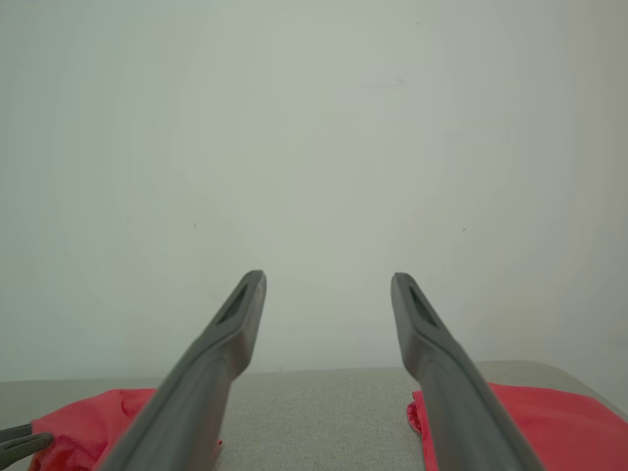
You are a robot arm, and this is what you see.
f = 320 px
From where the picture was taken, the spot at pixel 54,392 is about 0.498 metres away.
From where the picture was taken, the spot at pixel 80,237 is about 0.710 metres away.
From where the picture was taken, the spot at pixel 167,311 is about 0.713 metres away.
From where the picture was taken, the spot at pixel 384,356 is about 0.685 metres away.
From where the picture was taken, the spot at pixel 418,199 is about 0.637 metres away.
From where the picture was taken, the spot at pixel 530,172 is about 0.610 metres away.
